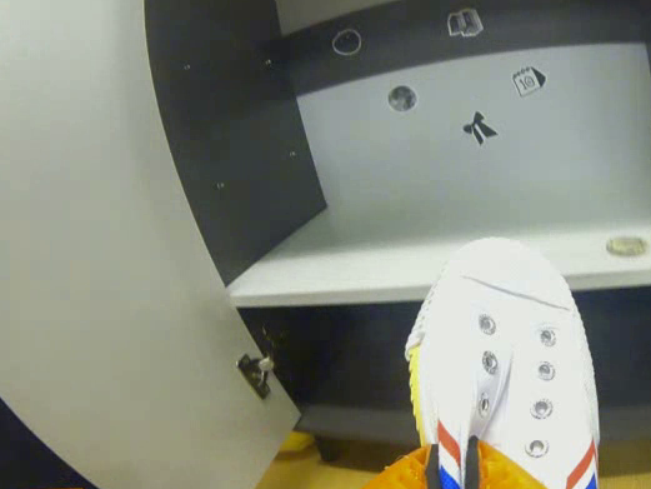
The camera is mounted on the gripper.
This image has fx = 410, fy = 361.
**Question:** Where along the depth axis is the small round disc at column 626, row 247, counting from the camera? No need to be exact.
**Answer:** The small round disc at column 626, row 247 sits about 24 centimetres away.

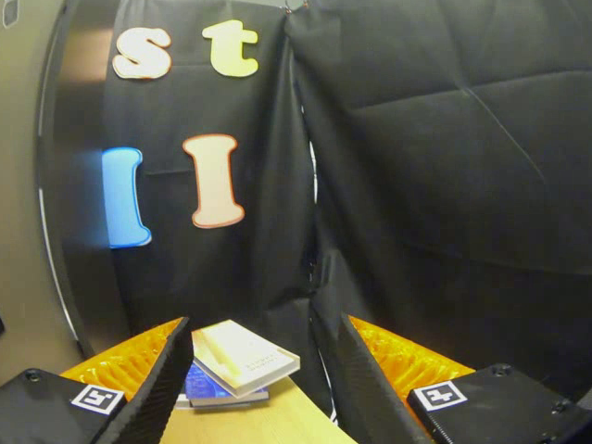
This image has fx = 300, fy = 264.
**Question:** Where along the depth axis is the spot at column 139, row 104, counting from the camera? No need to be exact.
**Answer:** The spot at column 139, row 104 sits about 66 centimetres away.

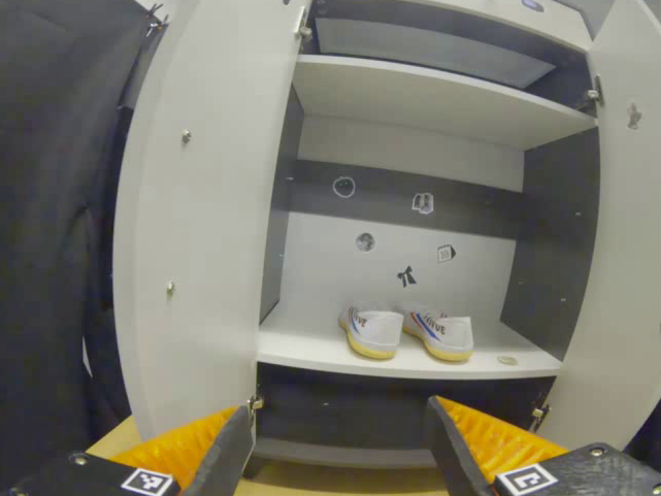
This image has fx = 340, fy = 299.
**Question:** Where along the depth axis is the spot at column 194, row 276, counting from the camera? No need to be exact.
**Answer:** The spot at column 194, row 276 sits about 22 centimetres away.

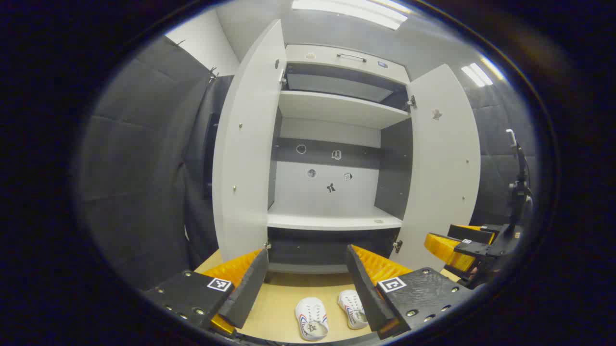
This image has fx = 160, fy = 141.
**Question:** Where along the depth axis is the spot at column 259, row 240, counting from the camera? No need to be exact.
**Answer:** The spot at column 259, row 240 sits about 35 centimetres away.

